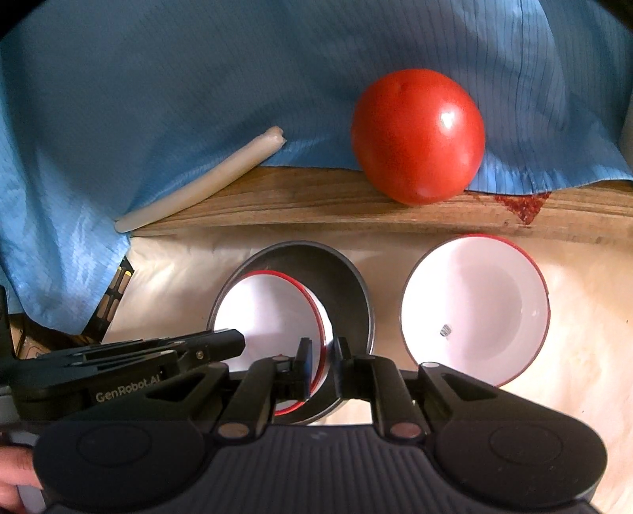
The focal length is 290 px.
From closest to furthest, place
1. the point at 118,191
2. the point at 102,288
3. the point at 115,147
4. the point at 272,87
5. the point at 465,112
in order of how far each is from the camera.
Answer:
the point at 465,112, the point at 272,87, the point at 115,147, the point at 118,191, the point at 102,288

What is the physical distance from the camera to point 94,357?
0.450 ft

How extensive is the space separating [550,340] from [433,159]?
0.141 m

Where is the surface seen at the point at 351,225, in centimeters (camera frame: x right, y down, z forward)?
(1.9, -2.9, 17.6)

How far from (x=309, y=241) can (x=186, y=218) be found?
136 millimetres

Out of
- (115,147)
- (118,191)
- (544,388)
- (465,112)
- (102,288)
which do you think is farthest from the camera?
(102,288)

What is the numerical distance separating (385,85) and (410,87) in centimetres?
1.2

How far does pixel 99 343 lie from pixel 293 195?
35.0cm

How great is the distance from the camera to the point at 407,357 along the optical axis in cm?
18.3

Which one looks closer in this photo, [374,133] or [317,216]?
[374,133]

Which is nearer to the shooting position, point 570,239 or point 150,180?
point 570,239

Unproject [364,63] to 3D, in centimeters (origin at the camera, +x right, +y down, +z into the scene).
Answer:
(2.4, -11.6, 13.0)

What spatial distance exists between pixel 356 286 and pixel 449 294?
0.058 meters

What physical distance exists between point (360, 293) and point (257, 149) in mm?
136

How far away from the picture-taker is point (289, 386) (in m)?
0.095

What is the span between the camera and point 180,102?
0.604 ft

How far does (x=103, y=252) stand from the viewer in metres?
0.290

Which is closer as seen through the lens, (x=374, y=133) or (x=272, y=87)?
(x=374, y=133)

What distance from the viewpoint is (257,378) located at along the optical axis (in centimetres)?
8.0

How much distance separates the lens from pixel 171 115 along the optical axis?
0.195 m

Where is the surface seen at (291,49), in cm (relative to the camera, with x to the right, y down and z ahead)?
(-1.8, -13.6, 13.9)

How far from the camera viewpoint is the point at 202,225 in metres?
0.239

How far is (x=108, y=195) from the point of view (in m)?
0.256
